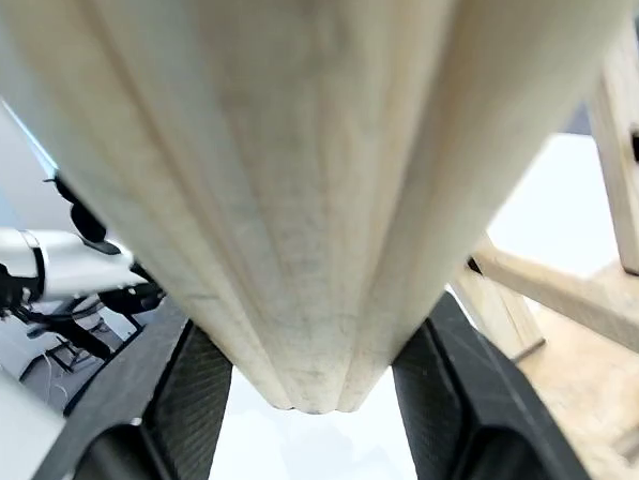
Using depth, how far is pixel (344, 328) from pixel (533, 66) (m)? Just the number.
0.047
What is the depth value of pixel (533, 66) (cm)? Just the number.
3.3
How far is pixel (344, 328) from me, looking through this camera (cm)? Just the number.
6.1
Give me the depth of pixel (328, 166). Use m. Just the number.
0.038
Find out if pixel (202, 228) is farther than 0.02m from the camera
Yes.
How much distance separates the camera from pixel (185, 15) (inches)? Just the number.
1.1
